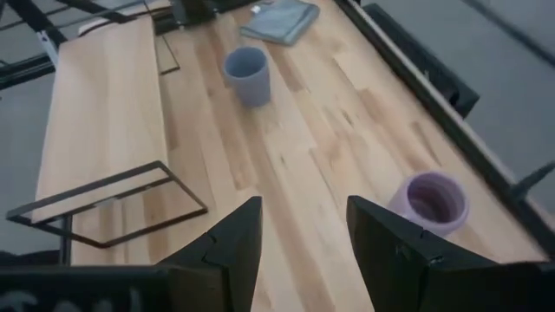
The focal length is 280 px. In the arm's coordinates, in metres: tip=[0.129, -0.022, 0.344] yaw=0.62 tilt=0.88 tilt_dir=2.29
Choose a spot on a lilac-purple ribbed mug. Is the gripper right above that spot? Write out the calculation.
Lilac-purple ribbed mug: at (428, 200)
Spot straight below the gripper: (313, 287)
Offset right in the image: about 0.175 m
Offset up in the image: about 0.110 m
Image right, in the arm's axes = (cos(yaw), sin(yaw)) = (cos(0.62), sin(0.62)) = (0.814, 0.581)
Image up, in the arm's axes = (-sin(yaw), cos(yaw)) = (-0.581, 0.814)
Move = offset right * image right + offset up * image up = 0.175 * (0.814, 0.581) + 0.110 * (-0.581, 0.814) = (0.079, 0.191) m
New position = tip + move = (0.129, -0.022) + (0.079, 0.191) = (0.208, 0.169) m
Distance to move = sqrt(0.079^2 + 0.191^2) = 0.207 m
Lined up (within 0.02 m)? 0.207 >= 0.02, so no
